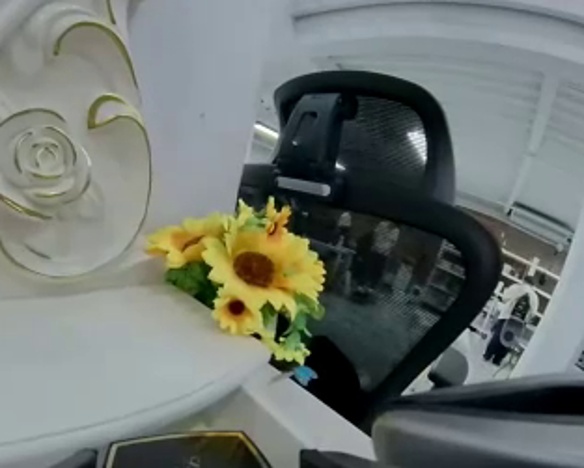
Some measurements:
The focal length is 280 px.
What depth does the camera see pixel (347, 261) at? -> Roughly 441 mm.
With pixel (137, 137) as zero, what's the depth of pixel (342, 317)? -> The gap is 289 mm.
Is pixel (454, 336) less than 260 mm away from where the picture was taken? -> no
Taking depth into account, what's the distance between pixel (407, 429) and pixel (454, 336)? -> I'd say 351 mm.
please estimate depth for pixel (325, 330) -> It's about 503 mm away.
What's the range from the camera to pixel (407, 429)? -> Roughly 77 mm.
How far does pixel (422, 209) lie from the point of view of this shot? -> Approximately 365 mm.
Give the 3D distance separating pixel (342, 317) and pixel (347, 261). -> About 103 mm.
